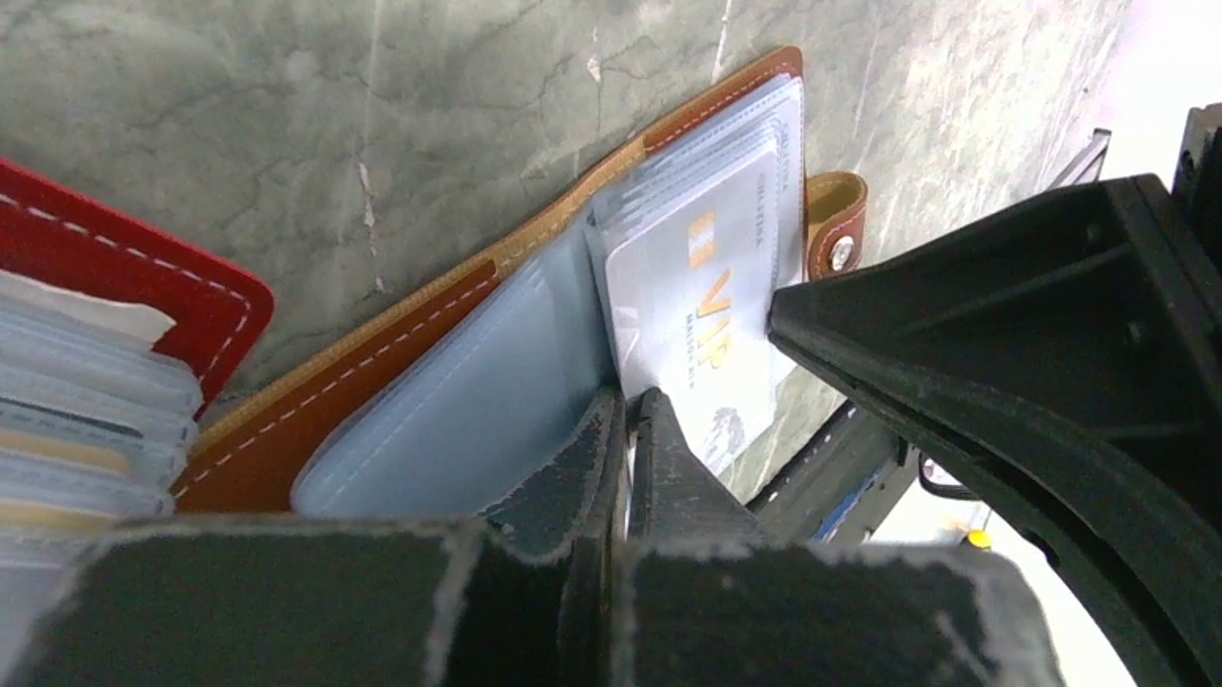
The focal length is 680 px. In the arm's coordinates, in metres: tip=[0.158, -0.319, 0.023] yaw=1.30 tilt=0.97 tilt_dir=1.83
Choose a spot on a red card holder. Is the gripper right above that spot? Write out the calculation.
Red card holder: pixel (76, 247)
Where the gripper would land: (639, 403)
Error right in the image ~ -0.082 m
Error up in the image ~ 0.057 m
Image right, in the arm's axes = (cos(yaw), sin(yaw)) = (cos(1.30), sin(1.30)) = (0.267, 0.964)
Image up, in the arm's axes = (-sin(yaw), cos(yaw)) = (-0.964, 0.267)
Move = error right * image right + error up * image up = -0.082 * (0.267, 0.964) + 0.057 * (-0.964, 0.267) = (-0.077, -0.064) m
Goal = tip + move = (0.158, -0.319) + (-0.077, -0.064) = (0.081, -0.383) m
Length of the move = sqrt((-0.077)**2 + (-0.064)**2) = 0.100 m
Lined up (within 0.02 m)? 0.100 >= 0.02, so no
